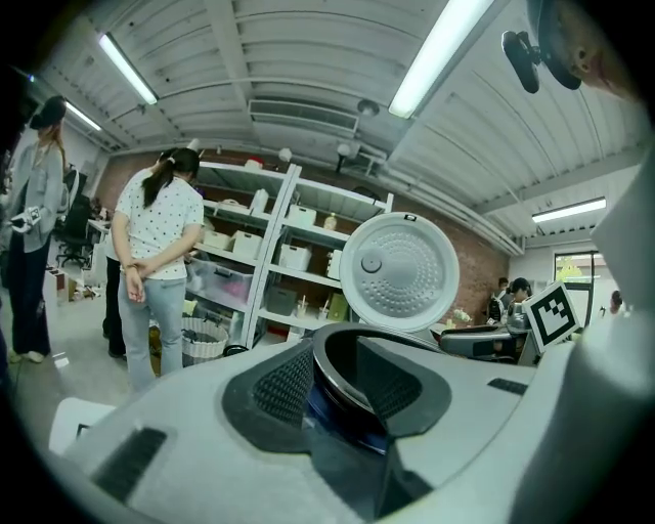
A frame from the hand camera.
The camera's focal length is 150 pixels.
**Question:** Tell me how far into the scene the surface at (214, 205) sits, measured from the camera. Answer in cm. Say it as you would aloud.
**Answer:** One hundred twenty centimetres

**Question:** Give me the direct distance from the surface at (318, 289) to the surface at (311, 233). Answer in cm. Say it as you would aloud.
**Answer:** Seventy-three centimetres

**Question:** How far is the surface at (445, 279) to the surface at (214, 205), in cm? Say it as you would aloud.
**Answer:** One hundred seventy-three centimetres

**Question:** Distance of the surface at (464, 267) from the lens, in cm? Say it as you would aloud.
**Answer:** Two hundred twenty-nine centimetres

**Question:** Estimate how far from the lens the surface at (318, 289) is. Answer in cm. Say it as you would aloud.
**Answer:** One hundred eighty-eight centimetres

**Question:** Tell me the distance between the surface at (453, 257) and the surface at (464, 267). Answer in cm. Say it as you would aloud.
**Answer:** Two hundred eighty-eight centimetres

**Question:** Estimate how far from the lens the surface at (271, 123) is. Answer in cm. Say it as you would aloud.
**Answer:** One hundred thirty-seven centimetres

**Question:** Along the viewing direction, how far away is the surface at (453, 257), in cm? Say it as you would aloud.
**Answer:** Thirty centimetres

